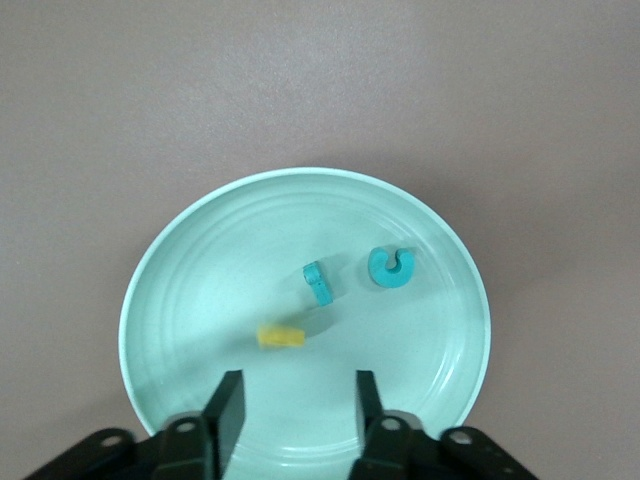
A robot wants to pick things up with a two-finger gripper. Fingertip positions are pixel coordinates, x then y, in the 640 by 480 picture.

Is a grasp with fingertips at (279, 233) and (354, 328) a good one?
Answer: Yes

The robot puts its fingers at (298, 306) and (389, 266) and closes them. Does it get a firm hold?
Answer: No

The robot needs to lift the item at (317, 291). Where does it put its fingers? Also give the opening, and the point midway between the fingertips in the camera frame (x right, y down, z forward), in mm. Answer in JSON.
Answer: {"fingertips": [[292, 294], [342, 271]], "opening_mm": 31, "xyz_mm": [-3, 22, 216]}

